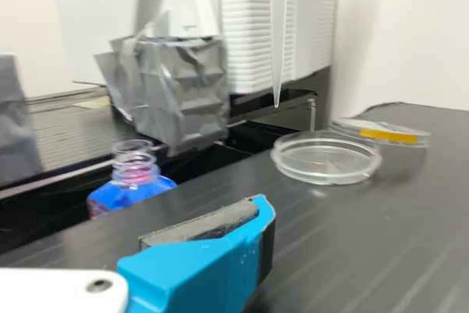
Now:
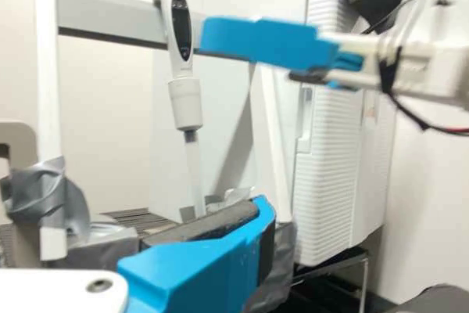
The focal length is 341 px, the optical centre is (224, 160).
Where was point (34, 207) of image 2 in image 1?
out of view
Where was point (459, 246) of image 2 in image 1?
[405, 69]
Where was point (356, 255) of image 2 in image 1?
[300, 95]
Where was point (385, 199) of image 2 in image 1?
[332, 34]
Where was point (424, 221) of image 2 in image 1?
[371, 51]
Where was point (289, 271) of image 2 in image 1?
[224, 101]
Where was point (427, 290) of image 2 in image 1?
[372, 109]
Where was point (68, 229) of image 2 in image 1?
out of view
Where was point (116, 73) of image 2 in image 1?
out of view
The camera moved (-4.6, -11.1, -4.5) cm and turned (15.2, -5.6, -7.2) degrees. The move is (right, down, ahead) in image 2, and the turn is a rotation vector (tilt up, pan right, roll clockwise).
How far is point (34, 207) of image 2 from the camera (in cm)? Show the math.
Match in image 1: out of view, so can't triangulate
Depth by eye ≈ 31.1 cm
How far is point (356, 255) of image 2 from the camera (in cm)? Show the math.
Match in image 1: (300, 95)
Lens distortion: small
With the camera's turn undone = (300, 95) rotated by (-15.2, 5.6, 7.2) degrees = (337, 198)
Shift in y = 198 - 255 = -57 px
Pixels from centre = 198 - 160 = 38 px
Depth = (focal length × move down - pixels from centre × move ahead) / shift = (341 × (-11.1) - 38 × (-4.5)) / (-57) = (-3785.1 - (-171)) / (-57) = -3614.1 / (-57) = 63.4 cm
